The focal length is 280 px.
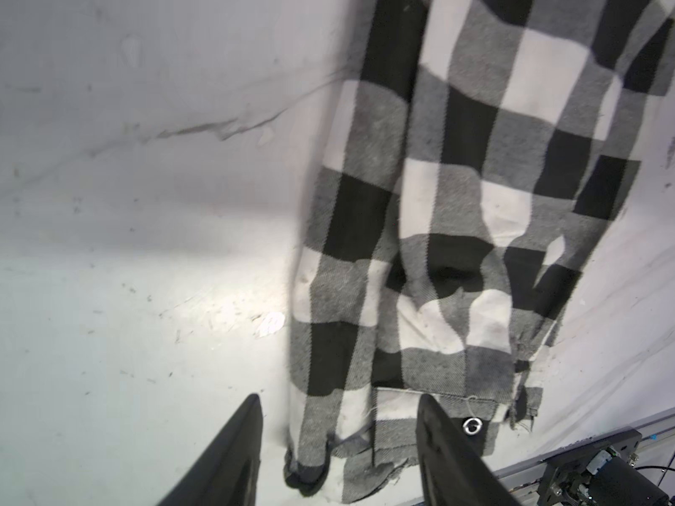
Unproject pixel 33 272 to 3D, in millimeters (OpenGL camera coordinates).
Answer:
(-124, -7, -119)

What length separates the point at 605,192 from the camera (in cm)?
18.3

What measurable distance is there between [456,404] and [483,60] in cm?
18.5

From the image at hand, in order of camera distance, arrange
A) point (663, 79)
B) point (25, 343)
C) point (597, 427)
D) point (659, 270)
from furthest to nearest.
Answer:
point (597, 427), point (659, 270), point (663, 79), point (25, 343)

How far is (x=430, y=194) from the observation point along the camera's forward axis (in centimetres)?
14.7

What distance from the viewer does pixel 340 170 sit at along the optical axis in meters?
0.136

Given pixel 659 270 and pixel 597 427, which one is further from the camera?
pixel 597 427

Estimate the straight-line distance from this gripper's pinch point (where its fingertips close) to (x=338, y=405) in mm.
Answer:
86

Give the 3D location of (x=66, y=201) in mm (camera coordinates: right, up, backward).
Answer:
(-109, 19, -116)

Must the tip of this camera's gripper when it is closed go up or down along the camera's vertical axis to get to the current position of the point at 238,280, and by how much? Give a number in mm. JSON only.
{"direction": "up", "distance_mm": 36}

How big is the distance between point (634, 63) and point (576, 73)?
0.056 m

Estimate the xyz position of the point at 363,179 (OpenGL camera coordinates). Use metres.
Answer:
(0.012, 0.034, -0.139)

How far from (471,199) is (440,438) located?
0.388 ft

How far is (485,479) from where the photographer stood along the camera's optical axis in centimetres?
6.1

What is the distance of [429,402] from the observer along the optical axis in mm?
88

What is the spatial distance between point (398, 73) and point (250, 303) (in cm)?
12.9

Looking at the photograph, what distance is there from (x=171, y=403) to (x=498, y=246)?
0.204 metres

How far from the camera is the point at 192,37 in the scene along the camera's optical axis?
11.4cm

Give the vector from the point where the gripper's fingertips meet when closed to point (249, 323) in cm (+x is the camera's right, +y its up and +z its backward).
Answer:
(-5.0, 1.4, -6.4)

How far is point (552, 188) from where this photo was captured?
16.5 cm

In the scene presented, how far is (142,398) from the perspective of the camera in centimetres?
14.9

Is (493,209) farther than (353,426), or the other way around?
(353,426)

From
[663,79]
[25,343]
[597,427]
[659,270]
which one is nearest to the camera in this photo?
[25,343]

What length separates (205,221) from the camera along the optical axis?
13.6cm

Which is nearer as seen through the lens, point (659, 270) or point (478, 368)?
point (478, 368)

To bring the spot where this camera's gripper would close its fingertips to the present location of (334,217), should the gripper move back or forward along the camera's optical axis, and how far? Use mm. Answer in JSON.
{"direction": "forward", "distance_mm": 49}

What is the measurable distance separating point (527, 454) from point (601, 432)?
5.87 inches
